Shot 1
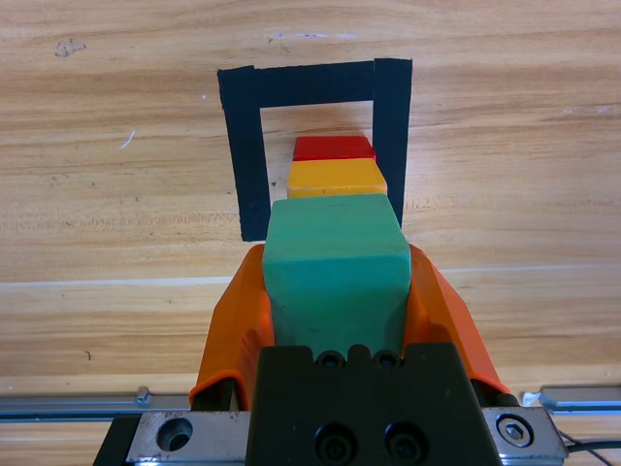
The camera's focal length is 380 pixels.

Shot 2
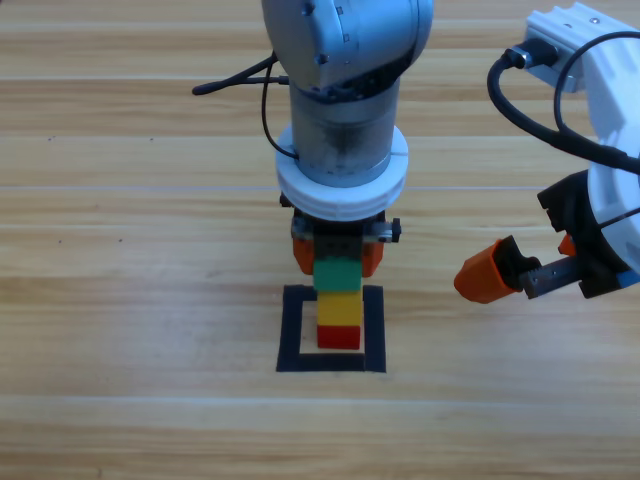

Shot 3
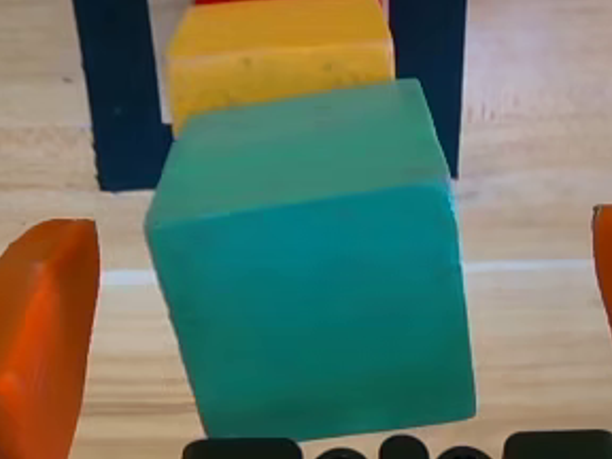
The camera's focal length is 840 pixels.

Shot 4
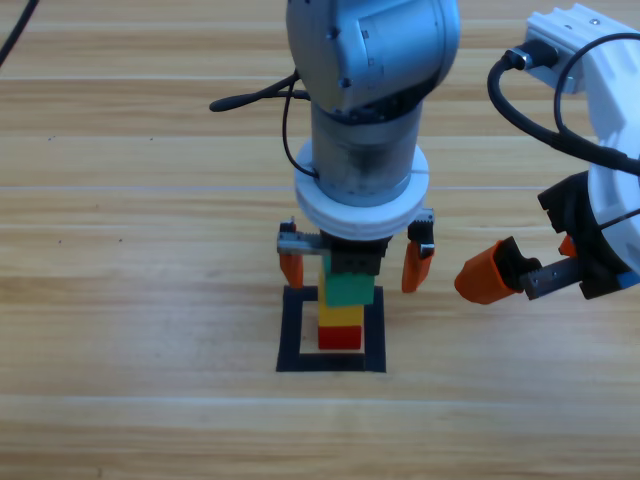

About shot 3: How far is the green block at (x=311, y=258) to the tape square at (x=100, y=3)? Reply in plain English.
132 mm
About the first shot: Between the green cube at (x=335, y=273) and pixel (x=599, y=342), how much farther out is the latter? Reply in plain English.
By about 167 mm.
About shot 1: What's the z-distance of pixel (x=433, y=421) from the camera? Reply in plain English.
Around 69 mm.
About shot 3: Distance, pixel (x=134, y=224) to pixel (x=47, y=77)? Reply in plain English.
~49 mm
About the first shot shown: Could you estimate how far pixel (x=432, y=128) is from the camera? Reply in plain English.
That's 213 mm.
